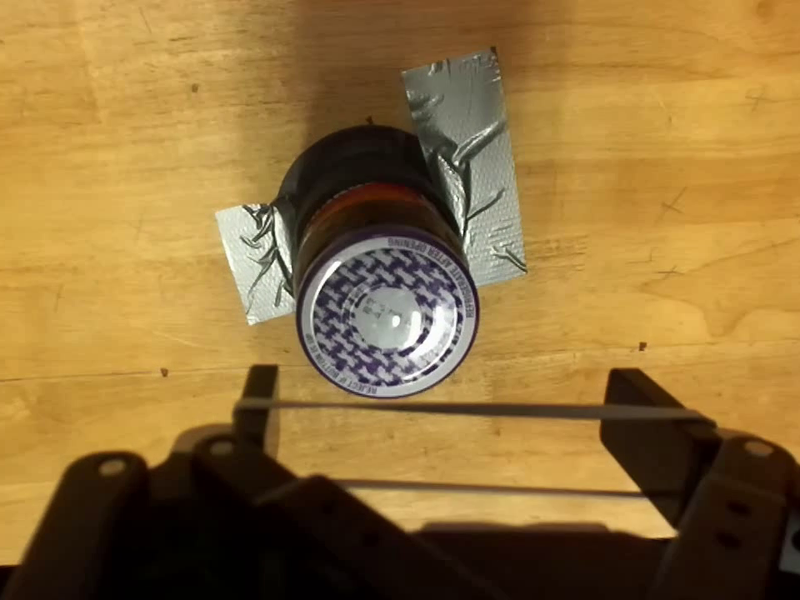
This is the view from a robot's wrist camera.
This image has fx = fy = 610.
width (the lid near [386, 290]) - 64 millimetres
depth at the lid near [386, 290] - 212 millimetres
